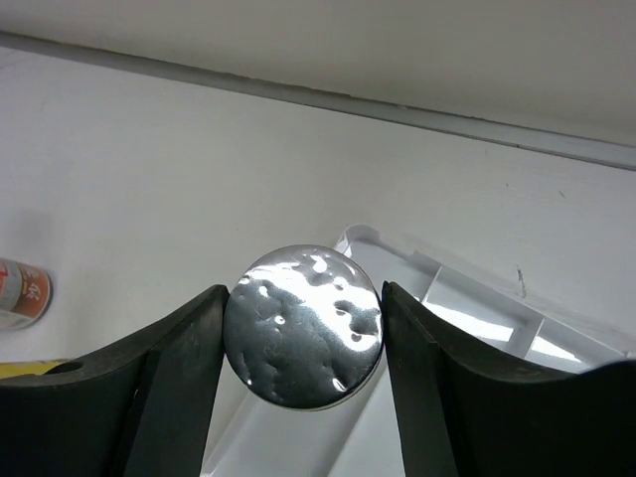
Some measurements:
**What's the camera's distance to point (x=83, y=50)?**
around 47.7cm

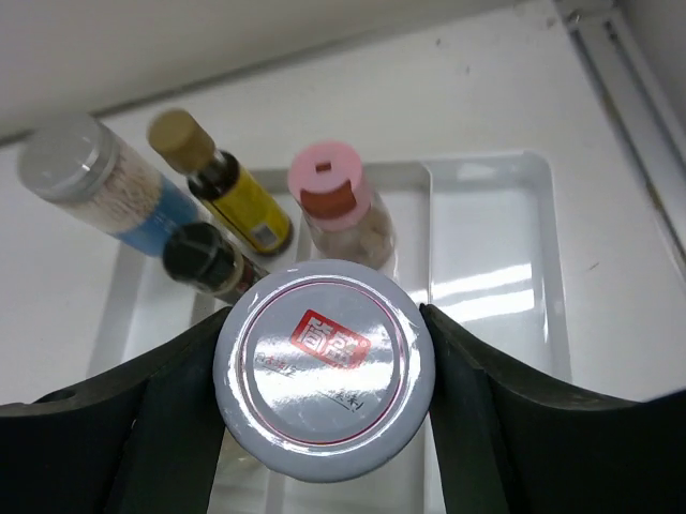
**What's the camera's distance to point (x=441, y=490)?**
around 26.8cm

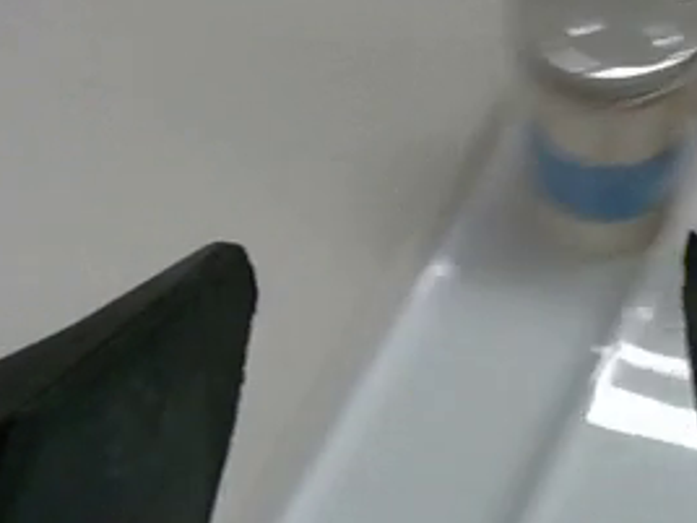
**What's the camera's distance to point (x=1, y=183)?**
around 45.7cm

